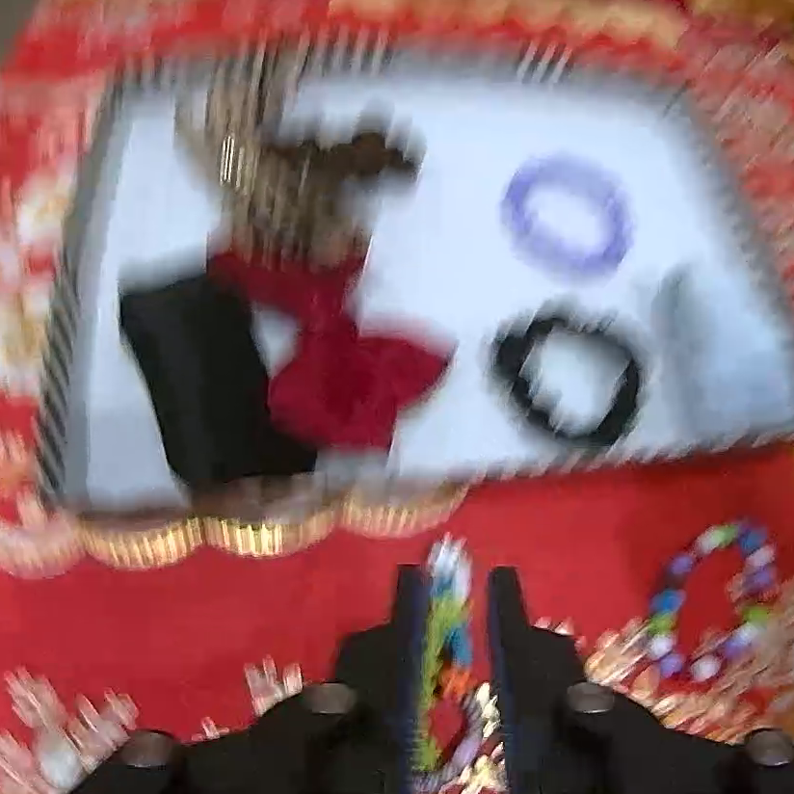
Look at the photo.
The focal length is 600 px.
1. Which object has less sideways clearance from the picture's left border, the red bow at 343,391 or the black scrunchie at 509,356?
the red bow
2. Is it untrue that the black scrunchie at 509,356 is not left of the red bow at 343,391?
no
